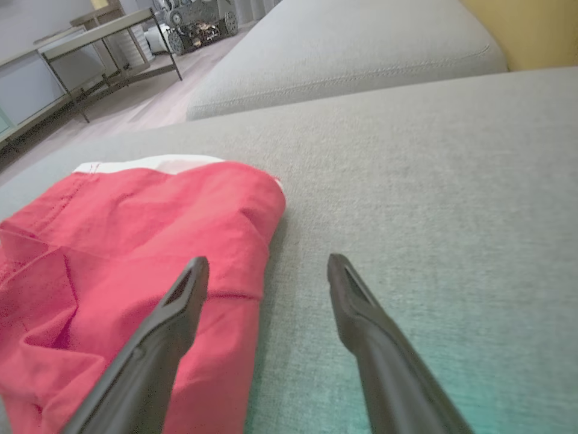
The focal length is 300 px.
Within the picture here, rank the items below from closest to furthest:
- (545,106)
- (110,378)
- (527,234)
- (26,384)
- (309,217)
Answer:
(110,378) → (26,384) → (527,234) → (309,217) → (545,106)

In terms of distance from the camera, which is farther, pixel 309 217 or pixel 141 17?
pixel 141 17

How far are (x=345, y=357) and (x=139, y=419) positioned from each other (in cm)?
8.5

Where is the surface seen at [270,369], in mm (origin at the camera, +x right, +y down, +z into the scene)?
(-8, 65, 120)

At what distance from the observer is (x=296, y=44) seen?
0.58m

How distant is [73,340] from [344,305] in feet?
0.40

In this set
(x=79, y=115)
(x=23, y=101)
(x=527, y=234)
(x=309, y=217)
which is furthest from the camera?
(x=79, y=115)

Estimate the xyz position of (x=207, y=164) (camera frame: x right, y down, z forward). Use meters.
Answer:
(-0.048, -0.031, 0.174)

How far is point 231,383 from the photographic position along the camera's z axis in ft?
0.33

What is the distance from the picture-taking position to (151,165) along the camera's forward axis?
0.19 m

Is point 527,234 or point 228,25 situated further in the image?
point 228,25

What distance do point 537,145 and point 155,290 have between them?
0.22m

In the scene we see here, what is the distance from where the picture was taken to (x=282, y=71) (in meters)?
0.53

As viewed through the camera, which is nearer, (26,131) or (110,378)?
(110,378)

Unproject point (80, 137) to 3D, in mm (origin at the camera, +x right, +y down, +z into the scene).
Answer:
(-1306, -504, 1784)

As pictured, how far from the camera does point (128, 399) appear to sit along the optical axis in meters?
0.06

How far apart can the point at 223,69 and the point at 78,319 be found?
60.5 cm

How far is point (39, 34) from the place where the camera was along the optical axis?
2.17 m

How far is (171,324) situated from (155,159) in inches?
5.72

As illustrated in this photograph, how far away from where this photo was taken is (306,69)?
515 mm

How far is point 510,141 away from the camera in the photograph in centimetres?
19.3

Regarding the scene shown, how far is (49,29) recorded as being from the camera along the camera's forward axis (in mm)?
2241
